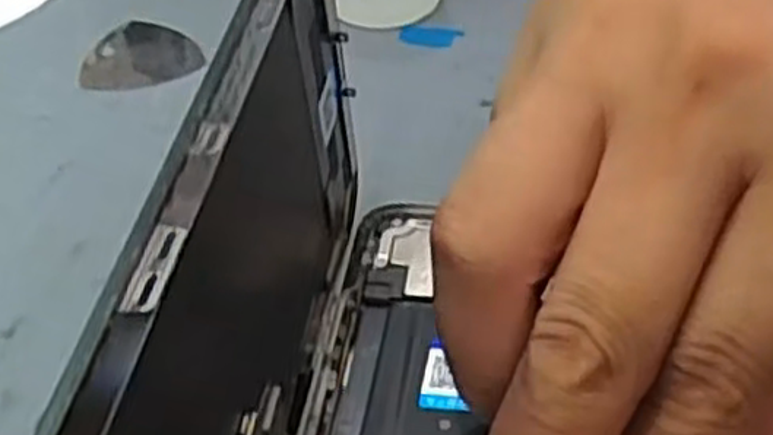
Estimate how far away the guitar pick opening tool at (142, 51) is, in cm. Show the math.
Edge pixels: (82, 61), (206, 61)
Actual span parallel to the image plane ≈ 3.3 cm
Apparent span = 206 - 82 = 124 px
Focal length ≈ 990 px
Depth = focal length * actual span / apparent span = 990 * 3.3 / 124 = 26.3 cm
